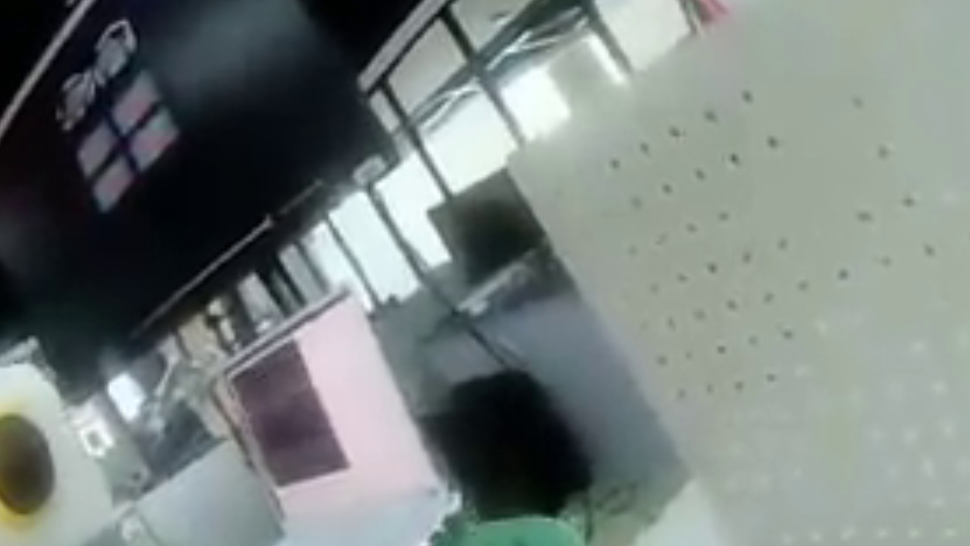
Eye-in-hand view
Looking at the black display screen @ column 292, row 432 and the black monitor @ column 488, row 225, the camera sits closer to the black display screen.
